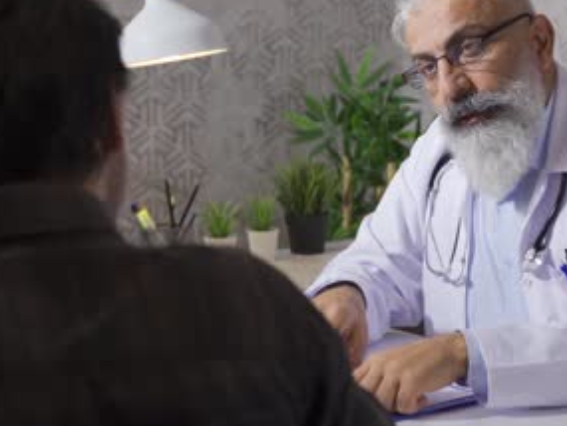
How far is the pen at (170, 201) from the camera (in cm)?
290.8
